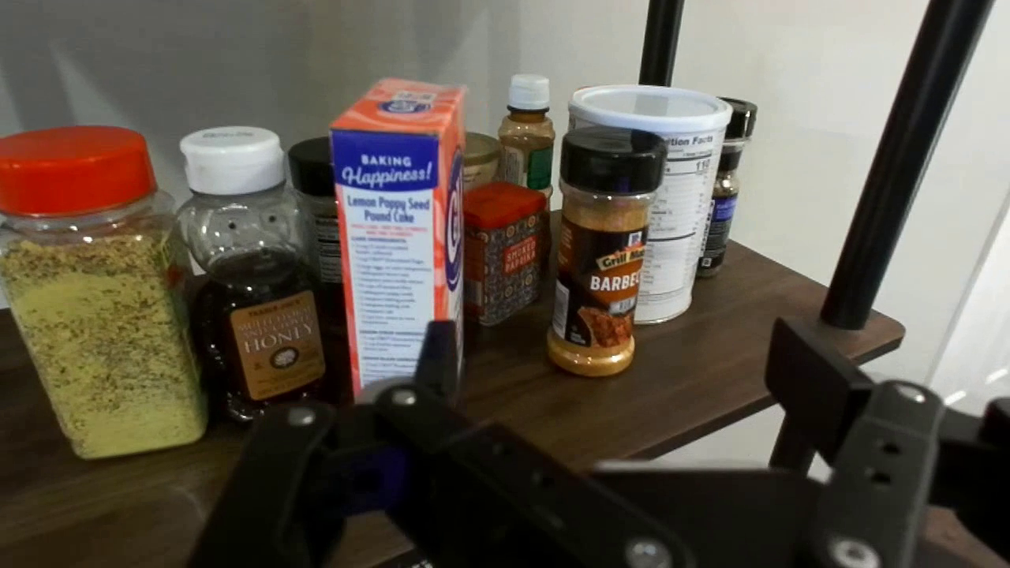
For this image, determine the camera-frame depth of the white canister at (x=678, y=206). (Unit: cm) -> 35.7 cm.
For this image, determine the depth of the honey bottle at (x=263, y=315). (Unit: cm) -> 26.2 cm.
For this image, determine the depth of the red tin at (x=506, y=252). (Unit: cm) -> 37.1 cm.
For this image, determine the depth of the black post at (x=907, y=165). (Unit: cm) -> 34.8 cm.
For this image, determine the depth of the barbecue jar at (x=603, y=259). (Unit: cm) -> 31.0 cm.
